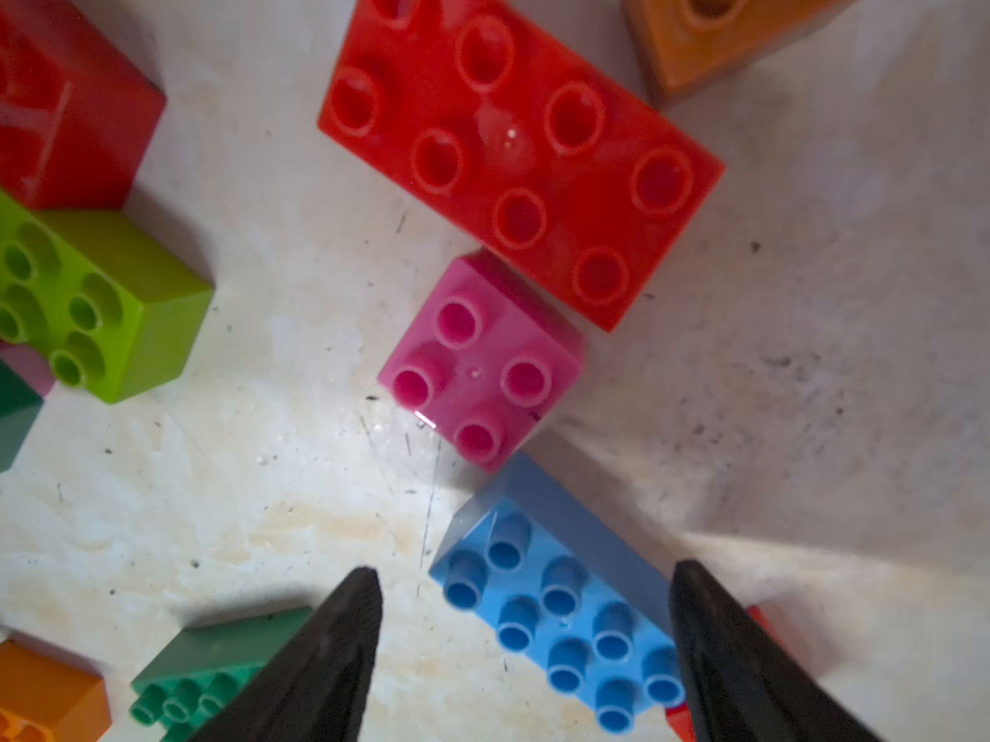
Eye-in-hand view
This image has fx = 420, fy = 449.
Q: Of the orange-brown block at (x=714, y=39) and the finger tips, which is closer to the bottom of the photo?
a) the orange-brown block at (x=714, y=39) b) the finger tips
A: b
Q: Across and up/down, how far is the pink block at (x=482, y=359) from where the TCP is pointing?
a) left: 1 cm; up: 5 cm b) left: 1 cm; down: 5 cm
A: a
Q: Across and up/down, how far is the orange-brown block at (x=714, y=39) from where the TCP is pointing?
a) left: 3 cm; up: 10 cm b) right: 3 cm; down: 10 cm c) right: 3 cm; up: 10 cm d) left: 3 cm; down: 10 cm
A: c
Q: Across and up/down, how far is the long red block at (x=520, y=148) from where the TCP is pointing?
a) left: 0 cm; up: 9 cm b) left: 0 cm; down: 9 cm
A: a
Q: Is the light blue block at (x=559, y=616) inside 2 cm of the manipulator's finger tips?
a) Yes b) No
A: a
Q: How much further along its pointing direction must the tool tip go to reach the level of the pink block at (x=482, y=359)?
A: 1 cm
